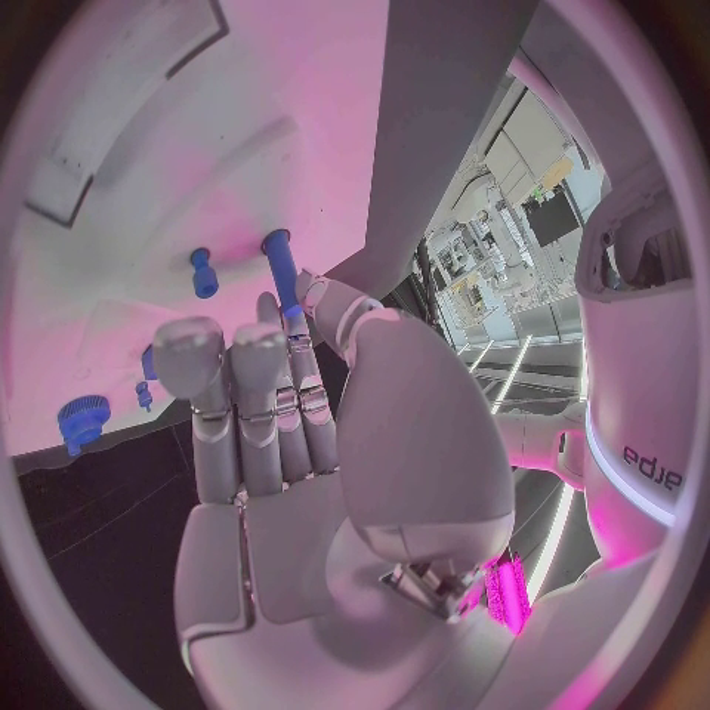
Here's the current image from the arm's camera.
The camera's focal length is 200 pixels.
**Question:** Let me know the depth of point [335, 246]. A rough figure will do.
**Answer:** about 193 mm

**Question:** what is the distance from camera to point [460, 203] minus the distance to the long blue pin @ [278, 274]
A rough figure will do.
**Answer:** about 1728 mm

**Question:** Work out how much farther point [471, 198] lies from the camera than point [346, 153] does. A rough figure will do.
**Answer:** about 1634 mm

**Question:** Is point [181, 268] more in the foreground than point [348, 219]? Yes or no?
**Answer:** yes

**Question:** depth of the shorter blue peg @ [203, 271]
A rough figure will do.
**Answer:** about 85 mm

**Question:** In this picture, how far from the camera is point [218, 195]? A rough figure will do.
**Answer:** about 73 mm

